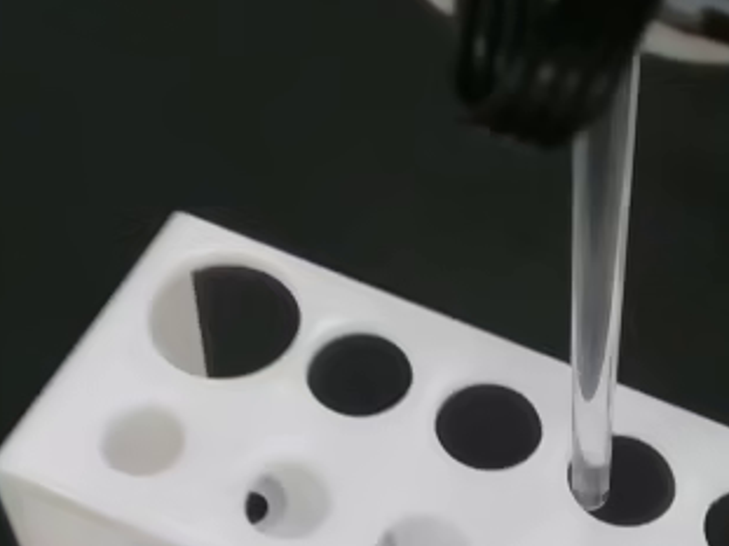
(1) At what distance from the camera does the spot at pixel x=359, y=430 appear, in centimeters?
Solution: Estimated at 28.1 cm.
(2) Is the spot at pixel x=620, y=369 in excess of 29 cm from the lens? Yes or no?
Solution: Yes
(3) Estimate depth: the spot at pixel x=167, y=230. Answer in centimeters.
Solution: Estimated at 31.0 cm.
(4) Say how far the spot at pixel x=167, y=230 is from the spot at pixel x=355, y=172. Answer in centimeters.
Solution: That's roughly 13.1 cm.
